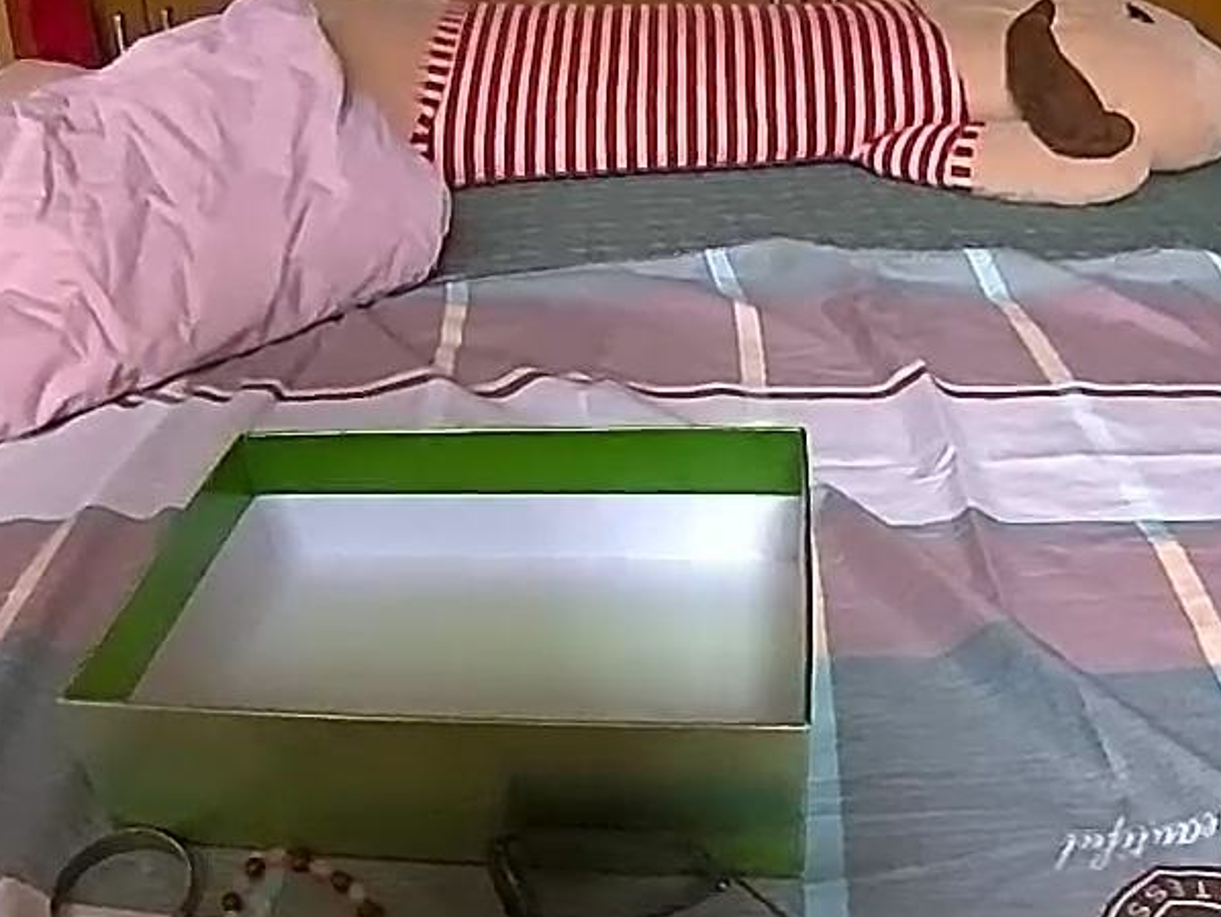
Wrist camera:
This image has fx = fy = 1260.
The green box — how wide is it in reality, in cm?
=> 30.0 centimeters, roughly.
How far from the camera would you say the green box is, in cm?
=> That's 57.1 centimeters.
